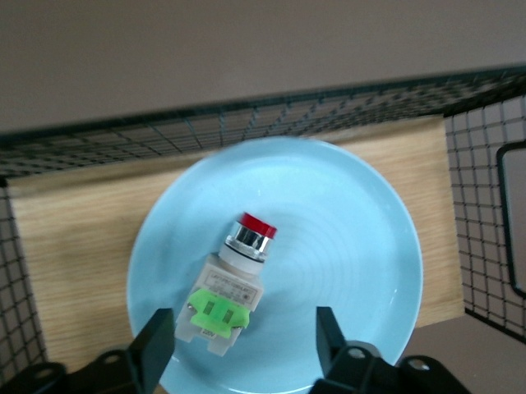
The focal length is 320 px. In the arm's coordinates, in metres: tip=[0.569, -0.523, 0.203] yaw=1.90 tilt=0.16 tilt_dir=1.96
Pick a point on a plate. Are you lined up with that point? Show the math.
Plate: pixel (343, 254)
Going straight down, the gripper lands at: (242, 305)
Error right in the picture ≈ 0.075 m
Error up in the picture ≈ 0.019 m
Picture right, in the arm's axes = (cos(yaw), sin(yaw)) = (cos(1.90), sin(1.90)) = (-0.323, 0.946)
Picture up, in the arm's axes = (-sin(yaw), cos(yaw)) = (-0.946, -0.323)
Move = error right * picture right + error up * picture up = 0.075 * (-0.323, 0.946) + 0.019 * (-0.946, -0.323) = (-0.042, 0.065) m
New position = tip + move = (0.569, -0.523) + (-0.042, 0.065) = (0.527, -0.458) m
Length of the move = sqrt((-0.042)^2 + 0.065^2) = 0.077 m
Lined up (within 0.02 m)? 0.077 >= 0.02, so no
